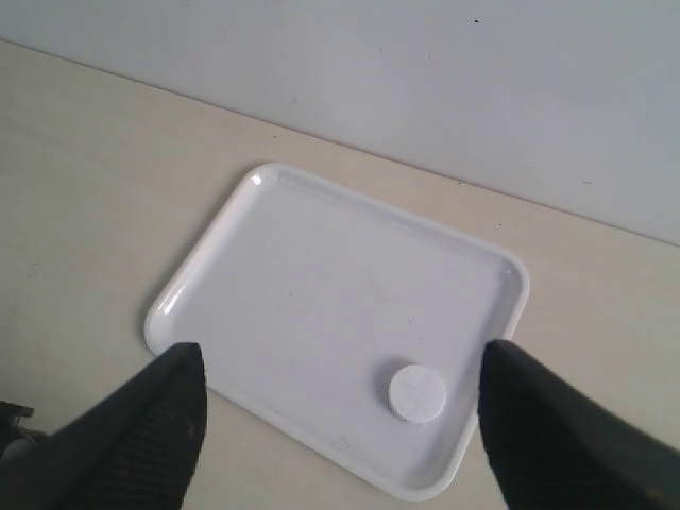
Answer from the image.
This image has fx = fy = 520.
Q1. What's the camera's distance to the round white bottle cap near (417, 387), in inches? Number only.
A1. 14.6

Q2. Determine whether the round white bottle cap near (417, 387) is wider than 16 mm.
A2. yes

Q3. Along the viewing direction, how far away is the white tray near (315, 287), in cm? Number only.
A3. 42.6

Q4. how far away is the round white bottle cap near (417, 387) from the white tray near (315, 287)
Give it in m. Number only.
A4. 0.113

